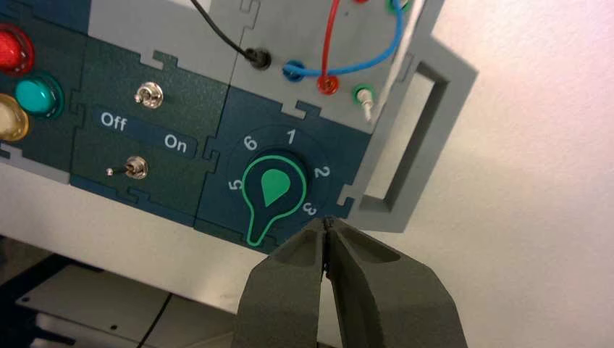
Q1. camera to point x=331, y=143 distance pls
I need it in m.
A1. ~0.205 metres

Q2. i need the depth for point x=384, y=63
I need it in m.
A2. ~0.189 metres

Q3. Along the viewing direction, how far away is point x=232, y=203 (m)?
A3. ~0.222 metres

Q4. checking depth order, point x=27, y=238 or point x=122, y=158 nearer the camera?
A4. Point x=122, y=158

Q5. From the camera's viewpoint, is the knob at x=274, y=190 closer in than point x=190, y=205?
A5. Yes

Q6. What distance is point x=352, y=163 from the camera at (m)?
A6. ~0.208 metres

Q7. Estimate the real-world distance between point x=27, y=238 and the knob at x=274, y=190. I need it in m.
A7. ~0.346 metres

